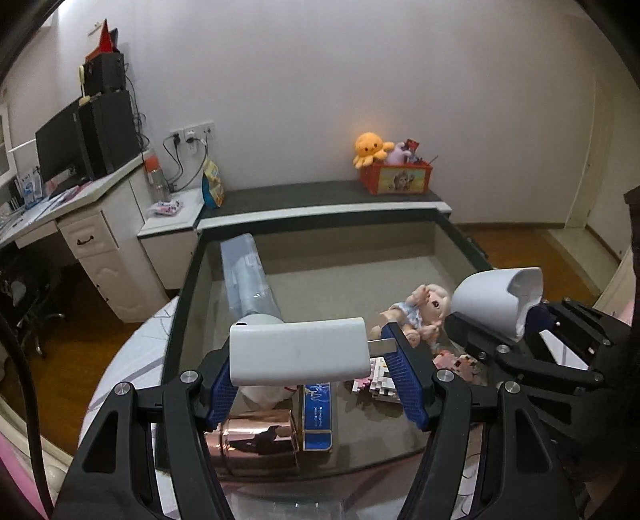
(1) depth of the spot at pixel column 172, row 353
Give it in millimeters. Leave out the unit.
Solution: 137
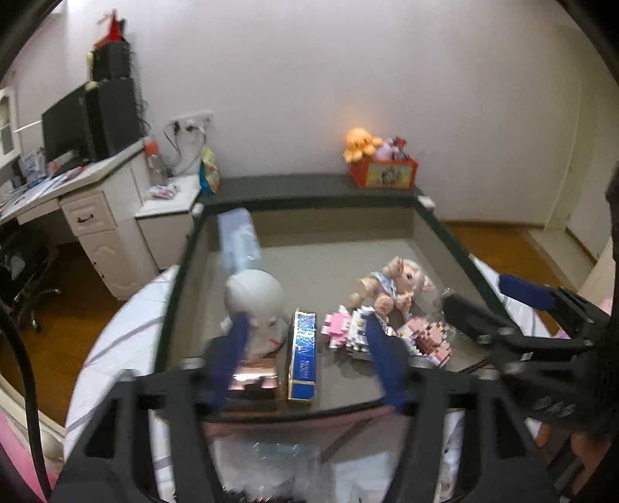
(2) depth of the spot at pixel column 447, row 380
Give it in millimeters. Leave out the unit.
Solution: 71
